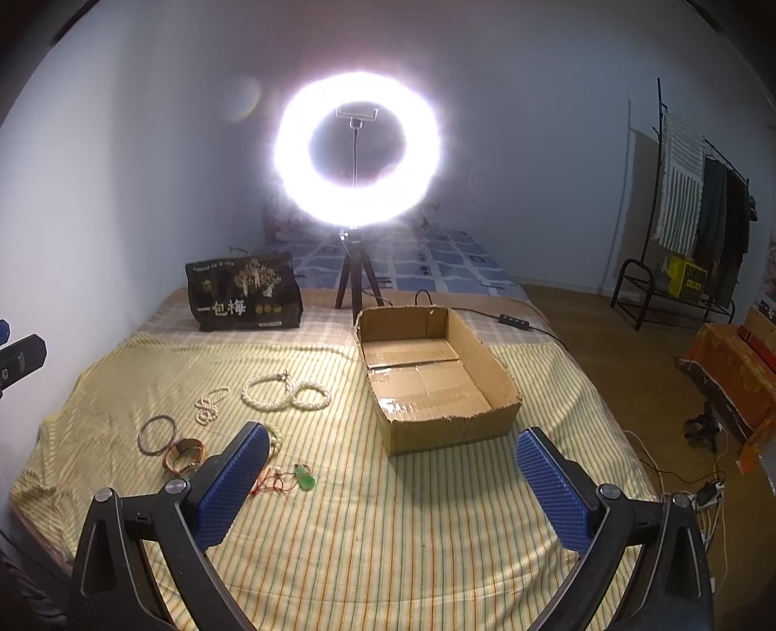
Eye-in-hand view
The box at (440, 390) is approximately 183 mm in width.
Between the box at (440, 390) and the clothes rack, the greater distance from the camera belongs to the clothes rack.
